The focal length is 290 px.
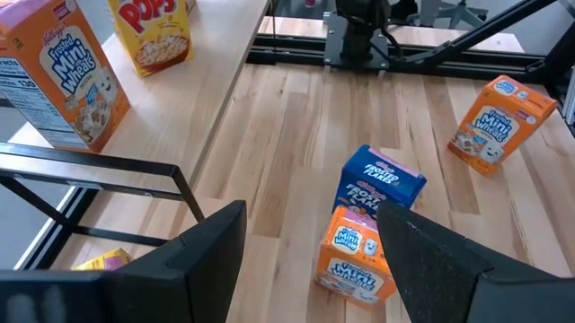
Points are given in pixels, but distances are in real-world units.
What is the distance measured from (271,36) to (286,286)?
51.5cm

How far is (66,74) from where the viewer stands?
0.748 ft

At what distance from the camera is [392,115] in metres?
0.512

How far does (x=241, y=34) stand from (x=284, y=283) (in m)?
0.333

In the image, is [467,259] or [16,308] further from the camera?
[467,259]

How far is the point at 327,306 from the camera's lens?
33.0 centimetres

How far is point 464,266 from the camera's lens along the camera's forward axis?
6.1cm

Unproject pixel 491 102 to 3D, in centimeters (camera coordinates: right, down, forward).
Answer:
(26.3, -8.0, 37.5)

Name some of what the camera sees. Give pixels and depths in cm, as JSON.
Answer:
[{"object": "upright orange box", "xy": [355, 256], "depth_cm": 24.2}]

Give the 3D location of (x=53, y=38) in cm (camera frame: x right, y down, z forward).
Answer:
(-17.6, -9.4, 21.4)

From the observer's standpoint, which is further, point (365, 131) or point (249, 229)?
point (365, 131)

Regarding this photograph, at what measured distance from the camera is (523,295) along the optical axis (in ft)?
0.157

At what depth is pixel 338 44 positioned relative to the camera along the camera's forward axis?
23.65 inches

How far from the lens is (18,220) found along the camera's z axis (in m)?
0.397

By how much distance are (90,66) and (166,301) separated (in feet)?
0.903

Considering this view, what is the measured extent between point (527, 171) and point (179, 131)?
49.7 cm

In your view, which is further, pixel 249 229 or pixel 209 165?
pixel 209 165

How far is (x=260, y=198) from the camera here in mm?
414
